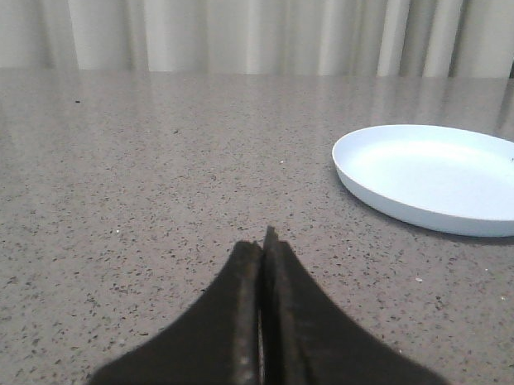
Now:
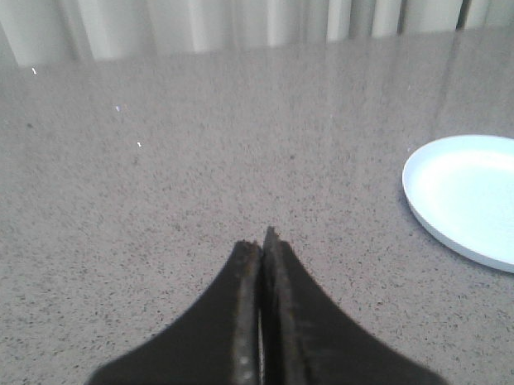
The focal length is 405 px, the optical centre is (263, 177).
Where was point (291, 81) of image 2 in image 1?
[341, 97]
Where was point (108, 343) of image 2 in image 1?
[122, 259]
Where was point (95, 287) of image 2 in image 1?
[118, 215]
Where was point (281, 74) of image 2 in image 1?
[330, 92]
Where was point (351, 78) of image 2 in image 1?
[403, 99]
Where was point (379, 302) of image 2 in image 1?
[452, 259]
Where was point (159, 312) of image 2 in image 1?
[185, 241]
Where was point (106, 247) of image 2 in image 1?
[136, 187]
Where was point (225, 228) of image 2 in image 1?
[267, 186]
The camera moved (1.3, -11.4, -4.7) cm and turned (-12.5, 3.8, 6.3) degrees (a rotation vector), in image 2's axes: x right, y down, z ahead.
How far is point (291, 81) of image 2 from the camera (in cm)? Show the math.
Same point in image 1: (341, 97)
Lens distortion: small
With the camera's turn undone = (341, 97) rotated by (12.5, -3.8, -6.3) degrees = (303, -6)
Disparity in y = -6 - 81 = -87 px
Pixels from centre = -6 - 177 = -183 px
Depth = (focal length * move down - pixels from centre * move ahead) / disparity = (405 * (-11.4) - (-183) * (-4.7)) / (-87) = (-4617 - 860.1) / (-87) = -5477.1 / (-87) = 63.0 cm
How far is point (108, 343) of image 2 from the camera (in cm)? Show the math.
Same point in image 1: (122, 259)
Lens distortion: small
With the camera's turn undone = (122, 259) rotated by (12.5, -3.8, -6.3) degrees = (100, 187)
Disparity in y = 187 - 343 = -156 px
Pixels from centre = 187 - 177 = 10 px
Depth = (focal length * move down - pixels from centre * move ahead) / disparity = (405 * (-11.4) - 10 * (-4.7)) / (-156) = (-4617 - (-47)) / (-156) = -4570 / (-156) = 29.3 cm
